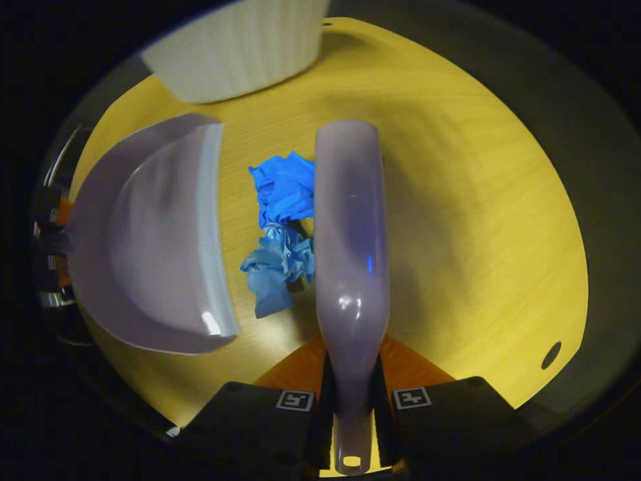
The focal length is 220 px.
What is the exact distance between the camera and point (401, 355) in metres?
0.098

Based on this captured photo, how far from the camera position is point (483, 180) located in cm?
19.4

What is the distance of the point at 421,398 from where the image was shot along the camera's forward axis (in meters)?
0.053

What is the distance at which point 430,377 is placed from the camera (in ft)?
0.233

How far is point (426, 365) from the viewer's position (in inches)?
3.29

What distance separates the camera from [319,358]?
0.104 meters

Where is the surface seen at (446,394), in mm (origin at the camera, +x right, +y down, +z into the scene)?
(46, 68, 51)

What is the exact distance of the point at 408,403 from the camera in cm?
5.1

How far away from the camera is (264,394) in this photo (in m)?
0.063

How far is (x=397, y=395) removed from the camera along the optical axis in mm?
59
